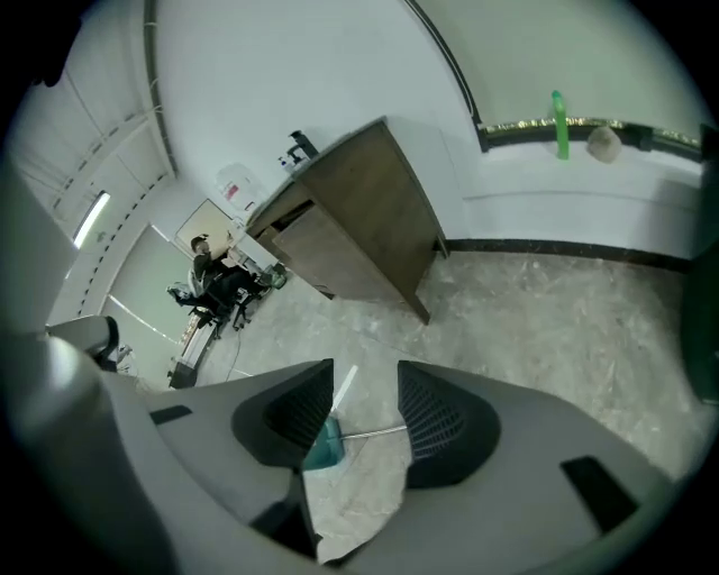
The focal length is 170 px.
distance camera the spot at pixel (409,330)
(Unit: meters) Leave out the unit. 0.791
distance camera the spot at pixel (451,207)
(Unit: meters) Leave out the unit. 0.694
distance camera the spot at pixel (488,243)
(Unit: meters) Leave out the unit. 0.732
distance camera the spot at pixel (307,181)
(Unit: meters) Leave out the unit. 0.341
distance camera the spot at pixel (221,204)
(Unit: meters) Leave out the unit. 2.342
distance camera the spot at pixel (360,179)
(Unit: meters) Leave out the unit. 0.446
